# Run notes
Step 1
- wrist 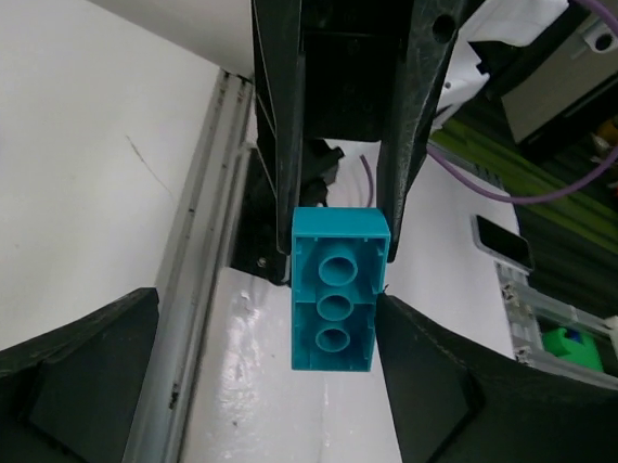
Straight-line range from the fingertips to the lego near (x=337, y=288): 26 millimeters.
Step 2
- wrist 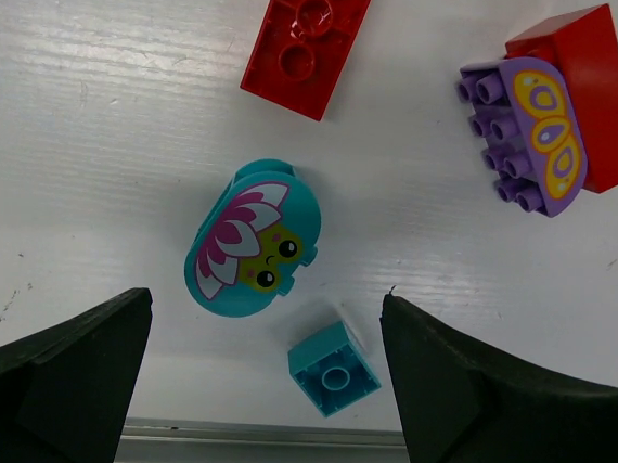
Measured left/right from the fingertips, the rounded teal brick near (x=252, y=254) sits 5 millimeters left.
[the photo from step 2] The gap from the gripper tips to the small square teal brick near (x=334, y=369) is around 65 millimeters.
